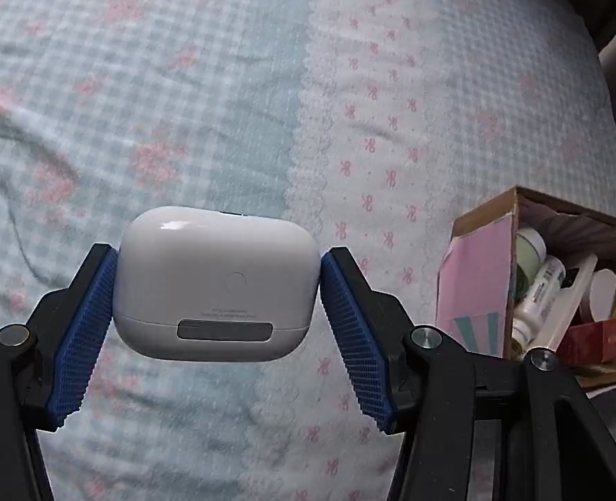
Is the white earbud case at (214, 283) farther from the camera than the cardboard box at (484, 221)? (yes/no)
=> No
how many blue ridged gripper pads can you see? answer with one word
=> two
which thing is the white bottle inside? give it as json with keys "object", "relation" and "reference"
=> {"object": "white bottle", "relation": "in", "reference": "open cardboard box"}
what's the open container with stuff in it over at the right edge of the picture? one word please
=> box
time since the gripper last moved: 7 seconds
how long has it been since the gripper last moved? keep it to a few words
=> 7 seconds
